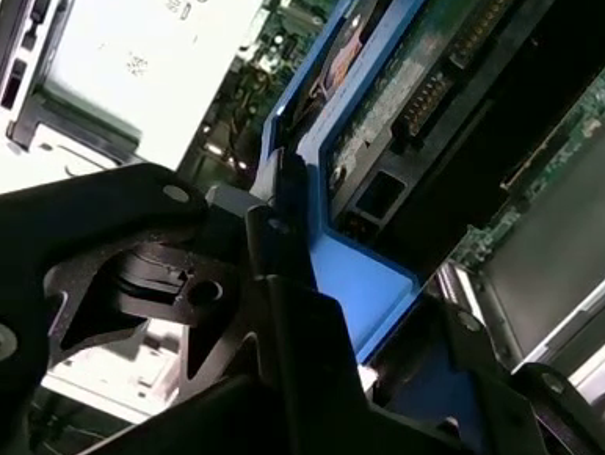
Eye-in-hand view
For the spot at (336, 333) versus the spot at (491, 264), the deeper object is the spot at (491, 264).
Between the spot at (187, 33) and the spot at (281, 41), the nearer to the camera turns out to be the spot at (187, 33).
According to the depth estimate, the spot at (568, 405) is 11.4 cm from the camera.
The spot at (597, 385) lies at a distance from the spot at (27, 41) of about 56.7 cm.
